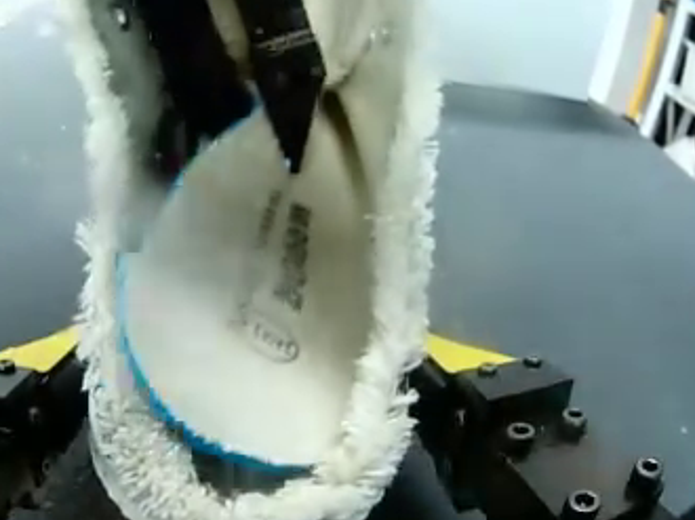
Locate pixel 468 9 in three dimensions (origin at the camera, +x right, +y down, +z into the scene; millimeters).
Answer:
(114, -205, 331)

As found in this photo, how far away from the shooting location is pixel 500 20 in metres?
0.344

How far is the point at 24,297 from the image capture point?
0.120 m

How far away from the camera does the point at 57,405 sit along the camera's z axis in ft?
0.249

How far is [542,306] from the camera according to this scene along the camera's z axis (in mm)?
173

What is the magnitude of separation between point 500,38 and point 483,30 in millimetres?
21

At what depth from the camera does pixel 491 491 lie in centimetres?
7.0

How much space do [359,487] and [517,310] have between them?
0.113 meters

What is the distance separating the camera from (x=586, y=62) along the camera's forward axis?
0.397m

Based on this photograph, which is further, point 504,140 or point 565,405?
point 504,140

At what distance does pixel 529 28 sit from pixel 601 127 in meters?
0.116

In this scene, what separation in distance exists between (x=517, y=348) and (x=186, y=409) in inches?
4.63

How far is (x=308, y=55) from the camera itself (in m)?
0.106

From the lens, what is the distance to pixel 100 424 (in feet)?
0.244

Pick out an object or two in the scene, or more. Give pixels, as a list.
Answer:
- shoe (390, 165)
- insole (251, 314)

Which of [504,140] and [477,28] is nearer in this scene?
[504,140]

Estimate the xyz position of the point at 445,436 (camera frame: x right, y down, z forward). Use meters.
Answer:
(0.022, 0.038, 0.088)

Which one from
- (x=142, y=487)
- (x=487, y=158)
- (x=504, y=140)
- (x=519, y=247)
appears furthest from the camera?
(x=504, y=140)
